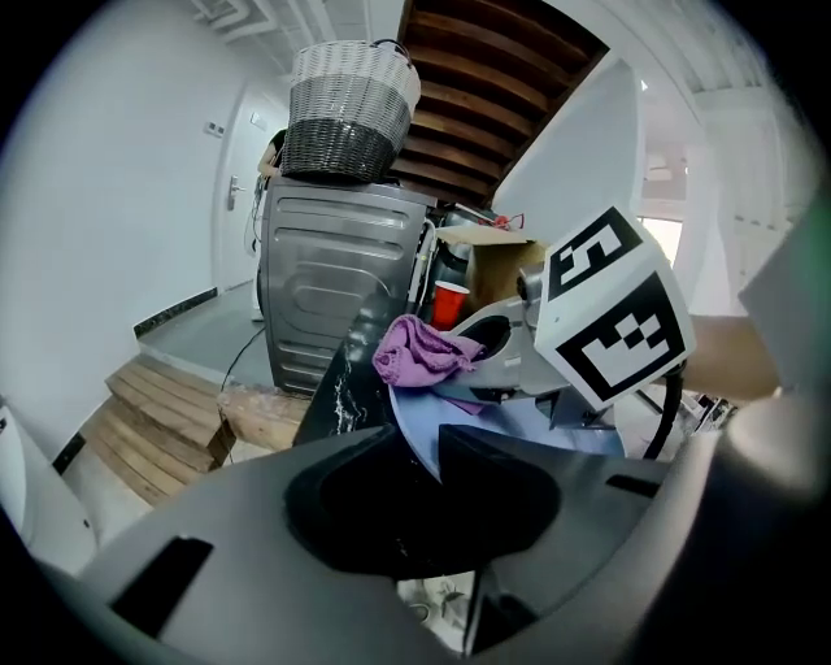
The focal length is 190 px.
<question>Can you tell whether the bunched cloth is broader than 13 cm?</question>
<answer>no</answer>
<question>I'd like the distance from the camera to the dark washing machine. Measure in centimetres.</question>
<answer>58.9 cm</answer>
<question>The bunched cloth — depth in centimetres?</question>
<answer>13.5 cm</answer>
